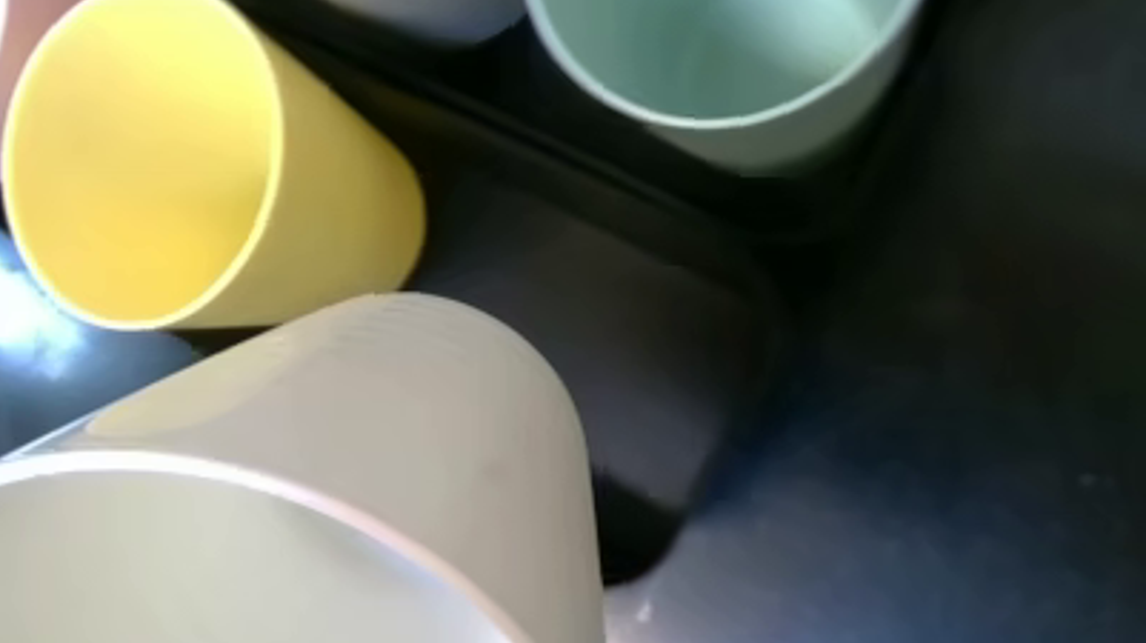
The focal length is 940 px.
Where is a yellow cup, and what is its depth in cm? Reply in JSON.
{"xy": [212, 198], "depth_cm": 23.8}
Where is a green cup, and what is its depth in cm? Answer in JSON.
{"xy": [721, 12], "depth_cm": 22.9}
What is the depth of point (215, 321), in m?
0.20
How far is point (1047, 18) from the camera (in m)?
0.21
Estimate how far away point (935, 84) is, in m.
0.22
